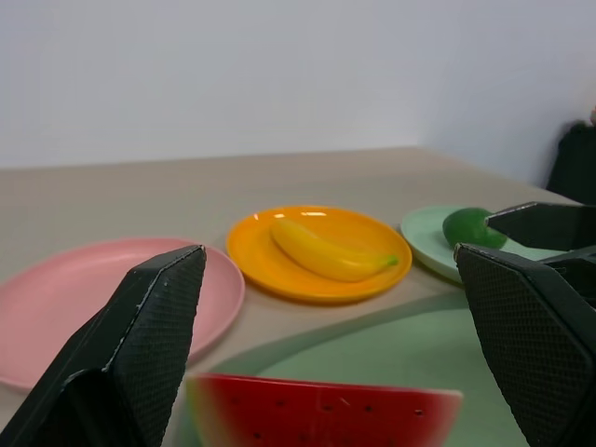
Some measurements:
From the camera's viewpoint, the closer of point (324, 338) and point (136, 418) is point (136, 418).
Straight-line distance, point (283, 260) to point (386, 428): 23 cm.
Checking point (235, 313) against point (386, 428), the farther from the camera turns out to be point (235, 313).
